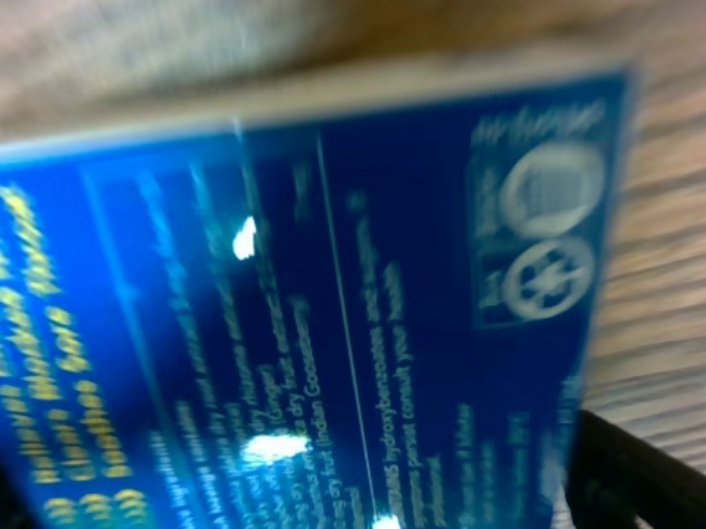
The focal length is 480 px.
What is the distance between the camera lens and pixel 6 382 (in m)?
0.056

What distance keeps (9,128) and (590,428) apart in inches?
4.34

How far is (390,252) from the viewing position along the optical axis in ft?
0.174

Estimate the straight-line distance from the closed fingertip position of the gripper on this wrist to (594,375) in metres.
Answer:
0.055

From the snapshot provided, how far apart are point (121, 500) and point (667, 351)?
98mm

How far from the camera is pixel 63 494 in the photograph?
63mm

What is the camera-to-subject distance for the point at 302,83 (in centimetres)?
7.0

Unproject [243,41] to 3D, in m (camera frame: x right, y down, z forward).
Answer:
(-0.016, -0.032, 0.068)

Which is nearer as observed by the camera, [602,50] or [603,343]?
[602,50]

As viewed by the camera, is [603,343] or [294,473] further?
[603,343]

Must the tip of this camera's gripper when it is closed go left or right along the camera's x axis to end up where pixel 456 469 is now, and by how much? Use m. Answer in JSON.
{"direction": "right", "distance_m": 0.020}

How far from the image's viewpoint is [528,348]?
60 millimetres

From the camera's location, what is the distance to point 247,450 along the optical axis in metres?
0.063

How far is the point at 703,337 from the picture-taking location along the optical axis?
0.092 metres

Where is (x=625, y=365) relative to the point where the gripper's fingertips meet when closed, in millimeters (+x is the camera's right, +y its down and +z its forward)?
(59, -15, 1)

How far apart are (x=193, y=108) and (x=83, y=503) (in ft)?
0.195

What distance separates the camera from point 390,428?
0.063 m

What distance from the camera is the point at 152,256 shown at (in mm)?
51

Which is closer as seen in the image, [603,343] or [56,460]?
[56,460]

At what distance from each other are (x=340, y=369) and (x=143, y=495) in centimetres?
3.4

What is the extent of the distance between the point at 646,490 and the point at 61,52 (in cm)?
10.7

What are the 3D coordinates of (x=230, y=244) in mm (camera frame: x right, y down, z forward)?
(-13, -2, 51)

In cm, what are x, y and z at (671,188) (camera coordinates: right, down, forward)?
(5.1, -1.2, 7.9)

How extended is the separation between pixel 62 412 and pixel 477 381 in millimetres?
53
